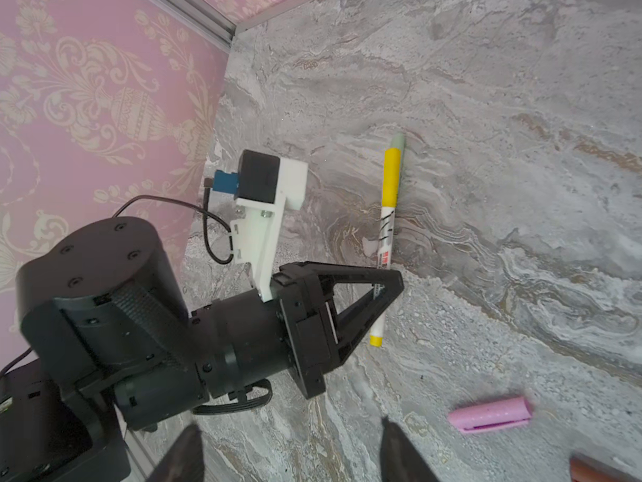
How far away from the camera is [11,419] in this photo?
17.8 cm

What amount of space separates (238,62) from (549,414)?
24.41 inches

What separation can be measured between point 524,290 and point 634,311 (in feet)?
0.199

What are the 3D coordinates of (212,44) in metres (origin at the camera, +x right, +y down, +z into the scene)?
(-0.217, -0.364, 0.683)

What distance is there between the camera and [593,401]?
251mm

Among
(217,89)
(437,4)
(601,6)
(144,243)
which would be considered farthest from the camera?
(217,89)

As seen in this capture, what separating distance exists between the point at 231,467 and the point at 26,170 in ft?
1.626

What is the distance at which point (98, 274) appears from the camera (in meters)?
0.156

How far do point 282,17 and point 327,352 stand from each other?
1.689ft

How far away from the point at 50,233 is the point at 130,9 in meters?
0.371

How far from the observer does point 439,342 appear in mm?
319

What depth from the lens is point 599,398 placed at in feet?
0.818

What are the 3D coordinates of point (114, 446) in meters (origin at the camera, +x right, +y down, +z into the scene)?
(-0.113, 0.105, 0.184)

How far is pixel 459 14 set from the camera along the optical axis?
0.360m

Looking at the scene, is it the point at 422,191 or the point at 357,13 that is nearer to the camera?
the point at 422,191

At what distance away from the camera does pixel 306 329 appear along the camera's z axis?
0.216m

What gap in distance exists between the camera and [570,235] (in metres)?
0.275

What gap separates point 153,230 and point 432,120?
0.286 m

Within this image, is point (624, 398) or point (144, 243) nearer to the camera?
point (144, 243)

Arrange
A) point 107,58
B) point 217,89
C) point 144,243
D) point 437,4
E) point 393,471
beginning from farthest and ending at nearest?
point 217,89 > point 107,58 > point 437,4 > point 144,243 > point 393,471

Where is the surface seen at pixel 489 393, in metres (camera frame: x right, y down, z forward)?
(0.128, 0.110, 0.289)

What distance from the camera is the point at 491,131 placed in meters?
0.322

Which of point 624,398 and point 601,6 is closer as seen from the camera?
point 624,398
